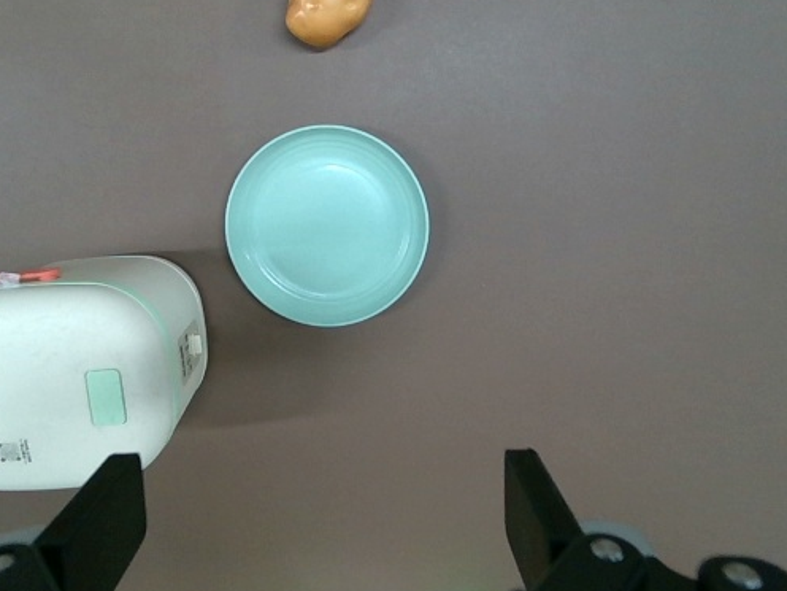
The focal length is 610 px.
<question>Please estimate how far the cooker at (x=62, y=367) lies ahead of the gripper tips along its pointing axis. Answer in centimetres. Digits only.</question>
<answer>28.8</answer>
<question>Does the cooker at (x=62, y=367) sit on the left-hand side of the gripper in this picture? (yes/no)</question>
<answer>Yes.</answer>
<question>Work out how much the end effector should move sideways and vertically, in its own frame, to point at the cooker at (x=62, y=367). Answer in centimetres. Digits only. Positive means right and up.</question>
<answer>(-22.0, -8.3)</answer>
